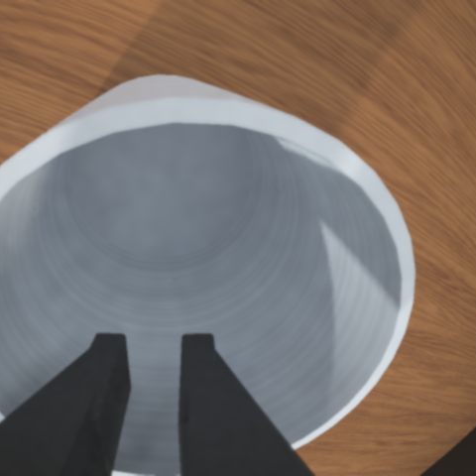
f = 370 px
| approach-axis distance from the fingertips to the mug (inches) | 3.2 |
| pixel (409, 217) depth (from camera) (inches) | 7.5 |
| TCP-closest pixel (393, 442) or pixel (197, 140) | pixel (197, 140) |
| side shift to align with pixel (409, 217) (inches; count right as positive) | +5.3 |
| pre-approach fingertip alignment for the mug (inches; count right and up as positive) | +0.2, +0.1 |
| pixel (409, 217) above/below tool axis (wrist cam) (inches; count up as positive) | +0.8 |
